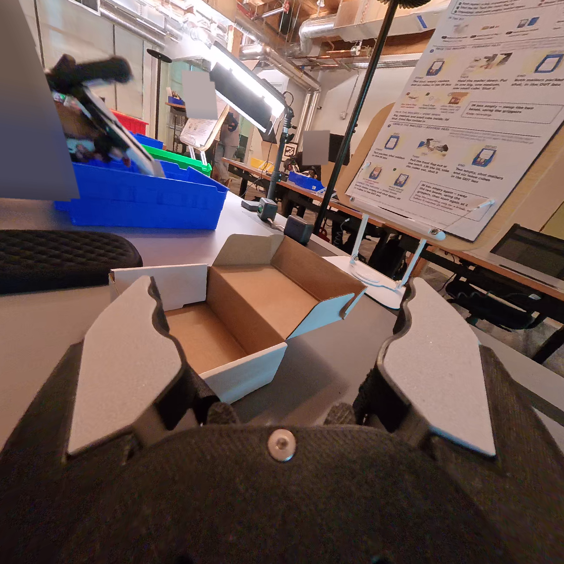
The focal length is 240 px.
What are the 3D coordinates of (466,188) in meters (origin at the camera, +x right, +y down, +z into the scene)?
(0.325, -0.165, 0.417)

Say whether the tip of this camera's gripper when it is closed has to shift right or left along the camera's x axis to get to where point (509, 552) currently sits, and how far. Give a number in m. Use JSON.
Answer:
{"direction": "right", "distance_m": 0.037}

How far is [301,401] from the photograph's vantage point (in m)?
0.23

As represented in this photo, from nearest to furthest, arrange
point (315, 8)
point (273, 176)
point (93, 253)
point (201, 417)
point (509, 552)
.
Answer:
point (509, 552)
point (201, 417)
point (93, 253)
point (273, 176)
point (315, 8)

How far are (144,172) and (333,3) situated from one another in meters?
5.57

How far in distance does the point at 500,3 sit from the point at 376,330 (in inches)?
24.66

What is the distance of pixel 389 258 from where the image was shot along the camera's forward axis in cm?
208.4

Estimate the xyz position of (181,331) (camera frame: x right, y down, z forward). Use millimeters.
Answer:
(-111, 54, 260)

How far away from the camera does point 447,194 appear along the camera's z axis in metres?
0.43

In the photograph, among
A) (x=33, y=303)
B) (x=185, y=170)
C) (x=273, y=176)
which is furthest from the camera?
(x=273, y=176)

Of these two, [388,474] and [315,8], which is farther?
[315,8]

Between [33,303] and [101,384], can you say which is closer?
[101,384]

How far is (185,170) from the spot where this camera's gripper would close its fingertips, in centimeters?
62.9

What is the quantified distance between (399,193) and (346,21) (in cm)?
412.9

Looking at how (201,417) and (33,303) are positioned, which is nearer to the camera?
(201,417)

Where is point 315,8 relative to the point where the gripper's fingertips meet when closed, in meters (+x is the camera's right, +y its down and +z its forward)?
(0.592, -4.792, 4.015)

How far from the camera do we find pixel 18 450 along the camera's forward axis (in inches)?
2.04

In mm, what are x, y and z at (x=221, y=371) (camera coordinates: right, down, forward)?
(-43, 64, 169)

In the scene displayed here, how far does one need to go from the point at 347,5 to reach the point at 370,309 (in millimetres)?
4509

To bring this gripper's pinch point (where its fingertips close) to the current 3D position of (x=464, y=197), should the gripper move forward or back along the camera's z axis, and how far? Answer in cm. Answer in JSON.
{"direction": "forward", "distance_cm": 27.3}

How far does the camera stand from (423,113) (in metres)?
0.48

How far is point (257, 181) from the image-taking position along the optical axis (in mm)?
2795

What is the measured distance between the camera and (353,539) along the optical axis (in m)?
0.04

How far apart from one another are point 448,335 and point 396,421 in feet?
0.12

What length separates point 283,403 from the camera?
223mm

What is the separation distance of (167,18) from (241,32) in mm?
1515

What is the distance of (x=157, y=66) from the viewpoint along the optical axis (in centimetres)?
484.3
